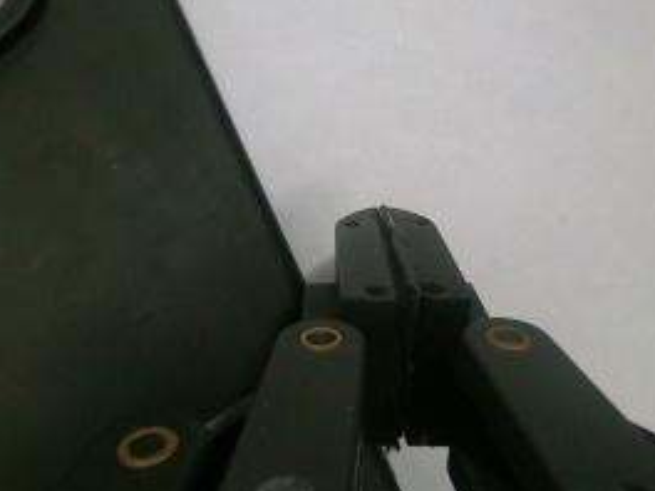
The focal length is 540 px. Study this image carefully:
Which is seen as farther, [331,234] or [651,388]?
[651,388]

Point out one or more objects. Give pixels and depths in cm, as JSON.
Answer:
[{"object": "flat black plastic phone case", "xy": [11, 274], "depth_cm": 7.4}]

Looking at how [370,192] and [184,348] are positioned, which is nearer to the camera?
[184,348]

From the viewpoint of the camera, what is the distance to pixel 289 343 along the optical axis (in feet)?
0.233

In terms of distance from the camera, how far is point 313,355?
0.068 meters

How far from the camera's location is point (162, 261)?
3.25 inches

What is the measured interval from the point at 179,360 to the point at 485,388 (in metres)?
0.044

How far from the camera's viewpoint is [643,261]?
0.488 ft

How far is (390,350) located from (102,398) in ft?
0.135

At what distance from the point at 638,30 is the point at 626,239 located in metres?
0.078

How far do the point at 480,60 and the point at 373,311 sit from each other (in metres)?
0.097

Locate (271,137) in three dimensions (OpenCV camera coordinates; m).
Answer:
(-0.012, -0.023, 0.116)

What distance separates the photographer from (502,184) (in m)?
0.137

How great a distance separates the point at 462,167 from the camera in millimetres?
133

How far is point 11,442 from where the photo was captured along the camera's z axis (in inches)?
2.72

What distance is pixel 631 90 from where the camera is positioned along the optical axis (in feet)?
0.549

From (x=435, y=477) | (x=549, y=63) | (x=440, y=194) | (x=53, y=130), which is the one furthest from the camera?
(x=549, y=63)

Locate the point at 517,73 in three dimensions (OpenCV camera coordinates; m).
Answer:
(0.053, -0.048, 0.150)
